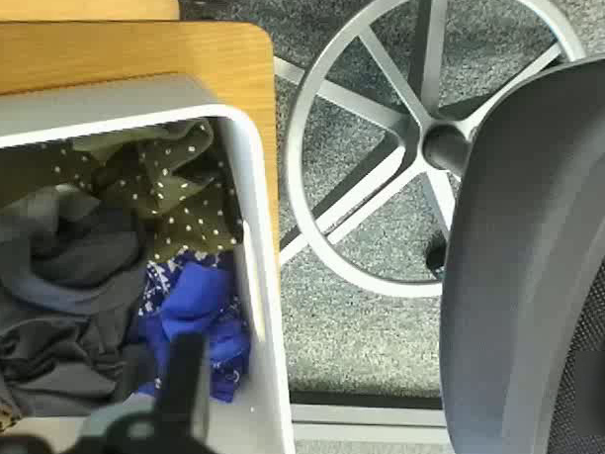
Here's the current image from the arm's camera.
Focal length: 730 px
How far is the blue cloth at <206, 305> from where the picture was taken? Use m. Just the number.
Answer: 0.549
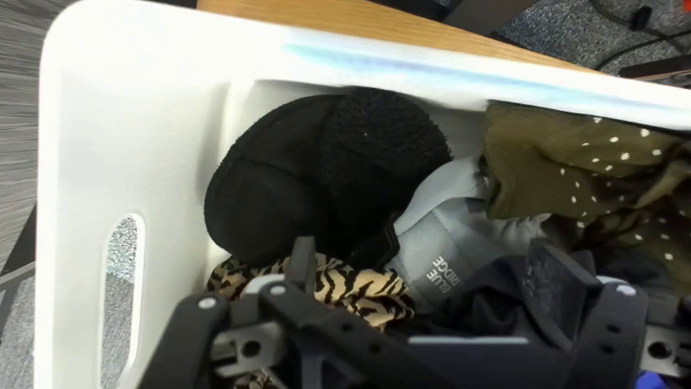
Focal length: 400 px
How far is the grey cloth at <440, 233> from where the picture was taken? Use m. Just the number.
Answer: 0.228
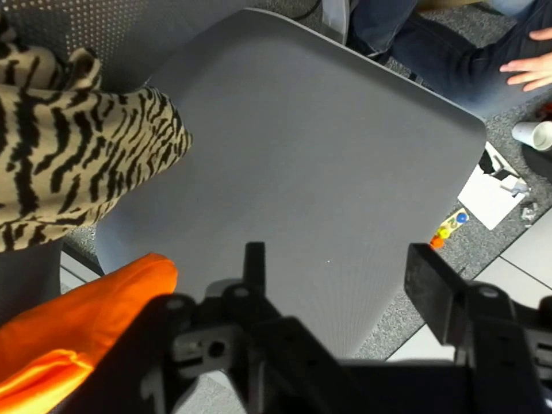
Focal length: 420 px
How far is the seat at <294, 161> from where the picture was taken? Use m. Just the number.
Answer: 0.613
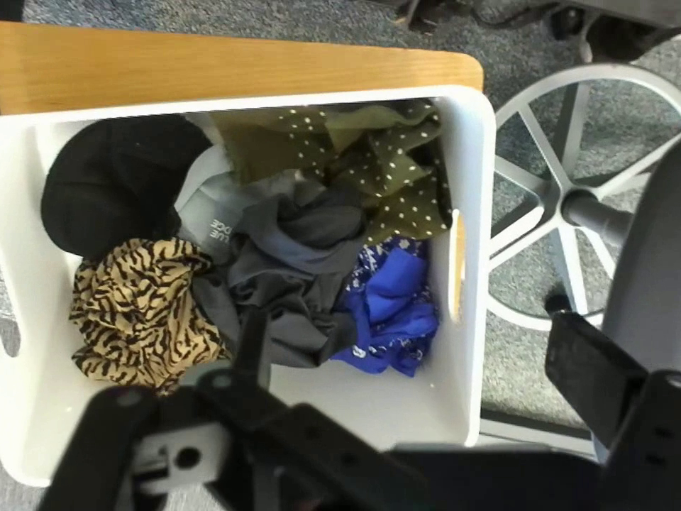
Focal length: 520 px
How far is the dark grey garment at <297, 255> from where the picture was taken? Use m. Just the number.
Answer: 0.385
